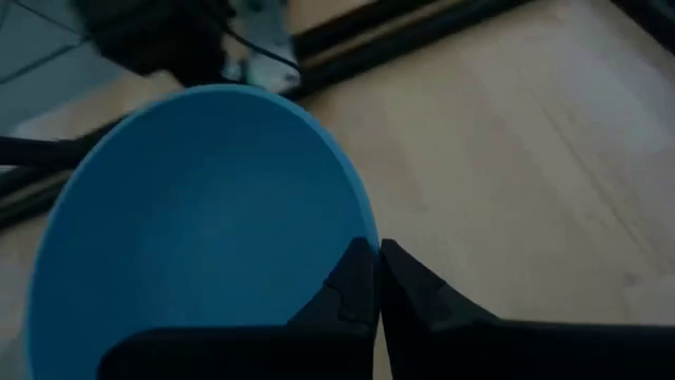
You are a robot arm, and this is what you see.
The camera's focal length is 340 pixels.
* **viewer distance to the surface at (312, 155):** 13.5 cm.
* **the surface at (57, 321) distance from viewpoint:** 13.9 cm.
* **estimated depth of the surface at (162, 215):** 16.2 cm.
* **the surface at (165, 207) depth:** 16.1 cm.
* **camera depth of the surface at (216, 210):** 16.1 cm.
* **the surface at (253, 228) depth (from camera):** 15.7 cm.
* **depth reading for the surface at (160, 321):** 15.6 cm.
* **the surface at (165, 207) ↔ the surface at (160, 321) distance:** 5.2 cm.
